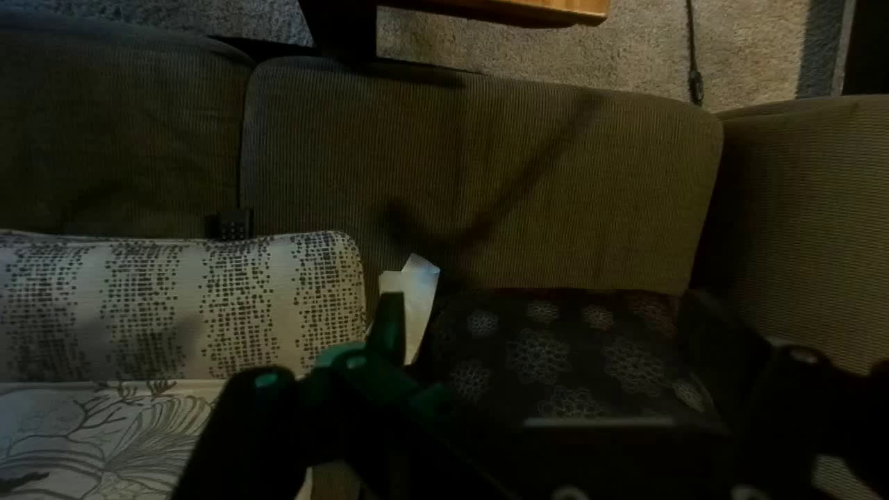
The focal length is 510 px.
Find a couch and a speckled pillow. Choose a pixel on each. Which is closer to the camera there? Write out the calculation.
Couch: pixel (551, 185), depth ≈ 88.8 cm
Speckled pillow: pixel (128, 310), depth ≈ 66.5 cm
Comparison: 66.5 < 88.8
Answer: speckled pillow
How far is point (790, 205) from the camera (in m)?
0.829
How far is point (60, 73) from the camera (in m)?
0.759
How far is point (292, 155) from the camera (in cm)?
80.4
